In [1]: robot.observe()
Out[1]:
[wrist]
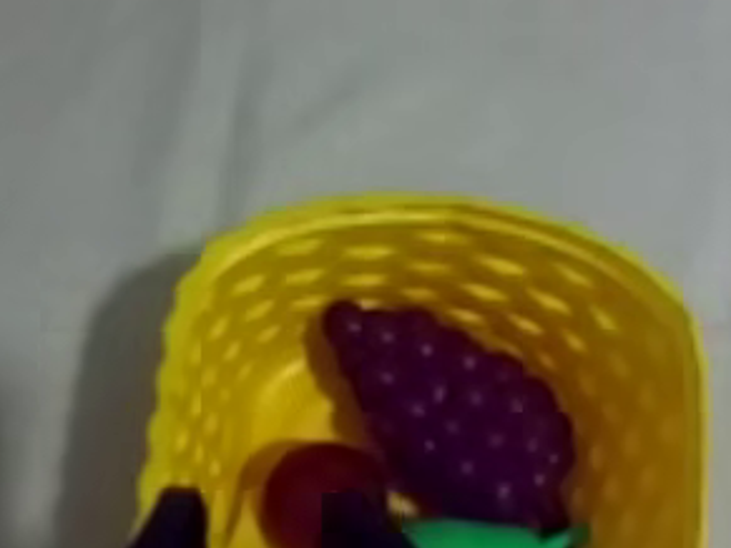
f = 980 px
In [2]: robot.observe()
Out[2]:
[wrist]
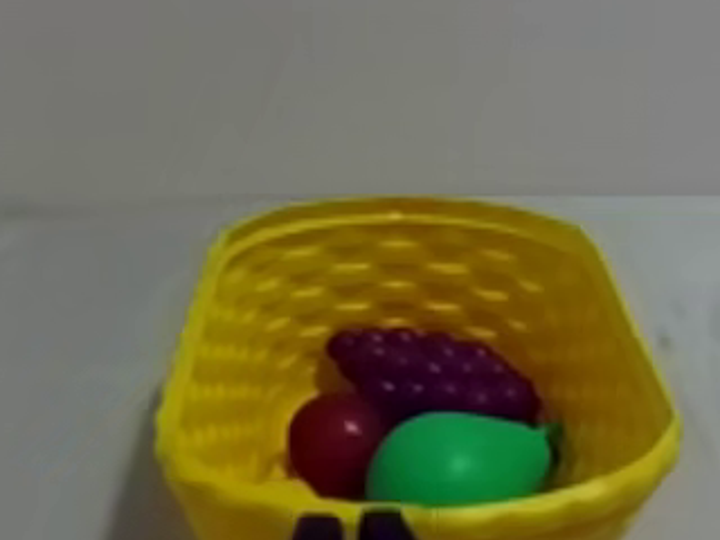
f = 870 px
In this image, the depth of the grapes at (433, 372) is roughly 417 mm.
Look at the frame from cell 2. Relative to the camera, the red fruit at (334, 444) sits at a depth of 387 mm.
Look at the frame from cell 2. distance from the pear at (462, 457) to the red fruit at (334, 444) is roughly 69 mm
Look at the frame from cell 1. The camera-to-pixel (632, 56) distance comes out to 497 mm.
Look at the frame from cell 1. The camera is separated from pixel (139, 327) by 426 mm.
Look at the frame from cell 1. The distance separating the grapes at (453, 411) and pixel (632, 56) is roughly 229 mm.
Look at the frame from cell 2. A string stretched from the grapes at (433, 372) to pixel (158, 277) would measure 258 mm.
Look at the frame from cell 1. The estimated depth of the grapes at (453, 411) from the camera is 387 mm.
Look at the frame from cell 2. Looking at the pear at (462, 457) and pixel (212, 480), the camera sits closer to pixel (212, 480).
